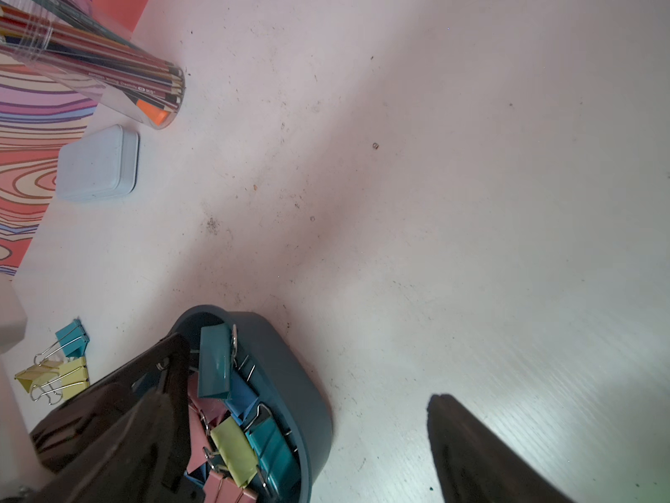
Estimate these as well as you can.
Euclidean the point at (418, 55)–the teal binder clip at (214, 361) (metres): 0.28
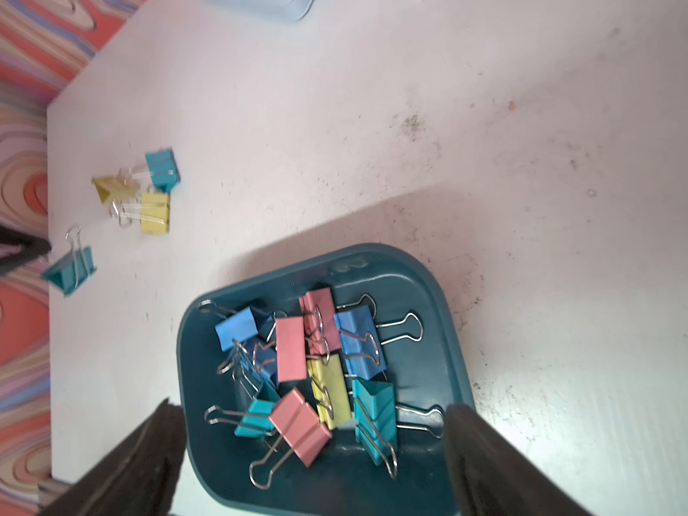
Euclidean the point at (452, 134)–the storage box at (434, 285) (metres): 0.13
